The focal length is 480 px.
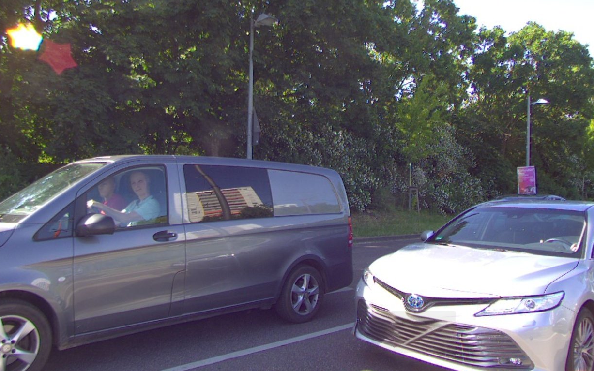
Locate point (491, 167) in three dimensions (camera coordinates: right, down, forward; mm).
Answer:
(11960, -1086, 30872)

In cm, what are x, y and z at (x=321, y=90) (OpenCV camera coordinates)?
(75, -288, 1526)

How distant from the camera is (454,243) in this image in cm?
507

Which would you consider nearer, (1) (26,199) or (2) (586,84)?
(1) (26,199)

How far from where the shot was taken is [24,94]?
11390 millimetres

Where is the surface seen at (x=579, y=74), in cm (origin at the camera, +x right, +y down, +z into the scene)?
(1609, -610, 2899)

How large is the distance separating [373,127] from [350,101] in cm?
838

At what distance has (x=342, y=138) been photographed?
23803 millimetres

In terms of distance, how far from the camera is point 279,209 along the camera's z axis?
17.8 ft

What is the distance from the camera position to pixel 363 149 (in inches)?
908

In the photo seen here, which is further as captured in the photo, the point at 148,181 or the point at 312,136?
the point at 312,136

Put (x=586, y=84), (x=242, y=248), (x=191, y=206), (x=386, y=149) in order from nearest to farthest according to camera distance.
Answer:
(x=191, y=206), (x=242, y=248), (x=386, y=149), (x=586, y=84)

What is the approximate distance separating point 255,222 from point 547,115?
113 ft

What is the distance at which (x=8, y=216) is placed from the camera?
3.96m

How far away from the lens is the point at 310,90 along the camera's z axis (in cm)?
1490

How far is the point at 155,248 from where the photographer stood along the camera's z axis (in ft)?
14.0

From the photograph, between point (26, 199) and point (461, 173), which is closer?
point (26, 199)

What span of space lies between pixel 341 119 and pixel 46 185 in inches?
880

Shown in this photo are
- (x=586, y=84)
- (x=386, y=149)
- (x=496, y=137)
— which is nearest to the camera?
(x=386, y=149)

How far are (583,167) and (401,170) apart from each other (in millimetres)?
20587

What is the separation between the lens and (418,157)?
75.7 ft

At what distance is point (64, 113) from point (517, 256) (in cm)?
1056

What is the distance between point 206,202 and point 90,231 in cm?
122
